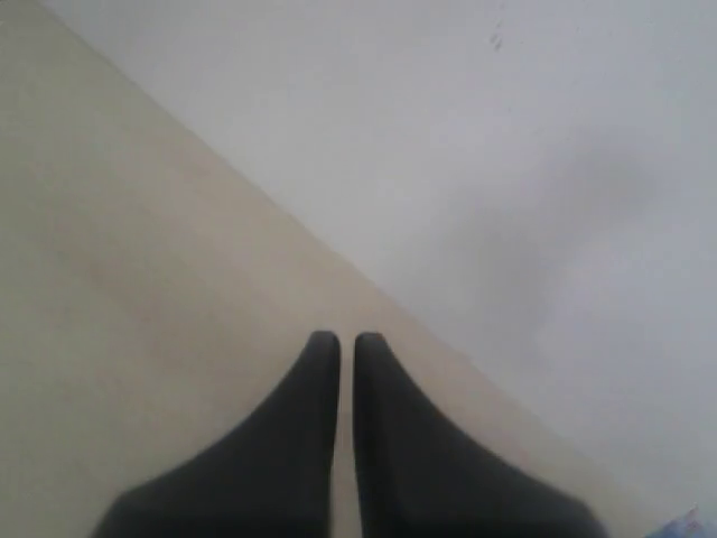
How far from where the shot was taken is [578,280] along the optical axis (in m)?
0.583

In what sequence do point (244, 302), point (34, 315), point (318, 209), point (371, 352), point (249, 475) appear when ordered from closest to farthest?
point (249, 475), point (371, 352), point (34, 315), point (244, 302), point (318, 209)

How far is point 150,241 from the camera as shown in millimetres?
457

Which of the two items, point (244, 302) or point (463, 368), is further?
point (463, 368)

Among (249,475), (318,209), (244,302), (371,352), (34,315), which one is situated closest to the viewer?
(249,475)

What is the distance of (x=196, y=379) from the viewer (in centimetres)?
37.9

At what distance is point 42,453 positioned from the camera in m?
0.271

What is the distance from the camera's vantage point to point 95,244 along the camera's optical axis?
0.406 meters

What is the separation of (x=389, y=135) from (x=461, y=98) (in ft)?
0.258

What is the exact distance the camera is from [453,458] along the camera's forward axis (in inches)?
2.78

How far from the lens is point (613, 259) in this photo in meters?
0.569

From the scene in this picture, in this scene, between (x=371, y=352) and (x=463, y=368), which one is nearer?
(x=371, y=352)

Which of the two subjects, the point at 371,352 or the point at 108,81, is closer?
the point at 371,352

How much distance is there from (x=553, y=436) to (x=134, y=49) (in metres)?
0.625

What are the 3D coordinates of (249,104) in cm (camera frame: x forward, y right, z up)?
(56.1, -10.8, 14.2)

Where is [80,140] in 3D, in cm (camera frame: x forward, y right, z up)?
(48.5, -24.0, 9.0)

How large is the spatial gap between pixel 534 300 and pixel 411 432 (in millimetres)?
553

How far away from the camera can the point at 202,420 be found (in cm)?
35.6

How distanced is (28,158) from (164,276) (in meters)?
0.133

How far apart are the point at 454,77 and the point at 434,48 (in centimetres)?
3.4

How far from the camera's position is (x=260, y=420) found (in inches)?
3.06

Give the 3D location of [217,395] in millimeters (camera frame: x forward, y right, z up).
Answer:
(384, -96, -104)

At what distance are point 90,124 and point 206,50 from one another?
0.426ft
